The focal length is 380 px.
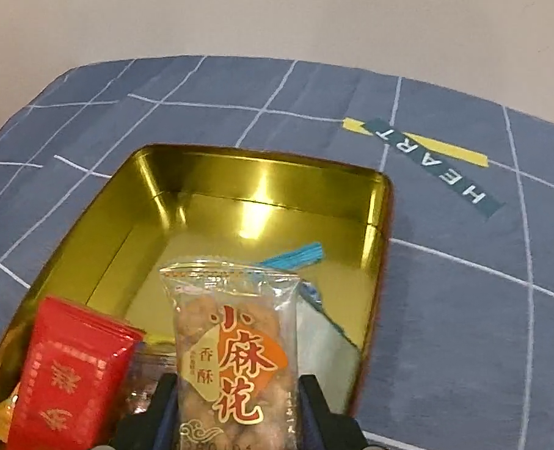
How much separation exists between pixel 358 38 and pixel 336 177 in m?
0.25

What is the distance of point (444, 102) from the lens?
36.3 centimetres

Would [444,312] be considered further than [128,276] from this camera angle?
No

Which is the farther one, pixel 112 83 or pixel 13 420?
pixel 112 83

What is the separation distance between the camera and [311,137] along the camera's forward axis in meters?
0.33

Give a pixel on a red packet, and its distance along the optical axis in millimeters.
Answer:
(67, 388), 131 millimeters

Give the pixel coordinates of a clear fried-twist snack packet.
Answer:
(235, 381)

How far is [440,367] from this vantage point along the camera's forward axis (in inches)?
7.14

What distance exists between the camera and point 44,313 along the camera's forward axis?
149mm

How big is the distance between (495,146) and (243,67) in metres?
0.30

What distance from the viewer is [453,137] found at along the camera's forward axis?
0.32 meters

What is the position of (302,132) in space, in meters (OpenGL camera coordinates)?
(0.023, 0.084, -0.332)

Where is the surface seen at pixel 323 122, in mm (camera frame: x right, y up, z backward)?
(44, 96, -341)

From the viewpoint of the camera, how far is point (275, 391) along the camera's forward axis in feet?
0.34

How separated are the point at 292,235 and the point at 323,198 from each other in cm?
3.2

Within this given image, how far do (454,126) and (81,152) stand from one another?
36.7 cm

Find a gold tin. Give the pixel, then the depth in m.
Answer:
(244, 180), 0.255 m

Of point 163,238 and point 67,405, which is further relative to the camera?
point 163,238

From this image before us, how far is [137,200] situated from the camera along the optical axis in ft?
0.85

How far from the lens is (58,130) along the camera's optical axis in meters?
0.40
